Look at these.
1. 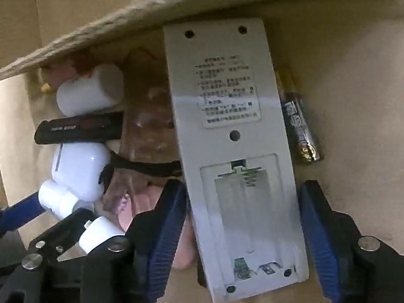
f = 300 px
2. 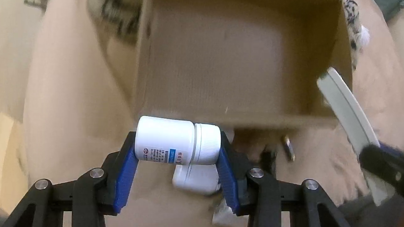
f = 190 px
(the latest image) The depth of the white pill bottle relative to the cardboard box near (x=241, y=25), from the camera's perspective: closer.
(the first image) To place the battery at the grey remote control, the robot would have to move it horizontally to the left in the image.
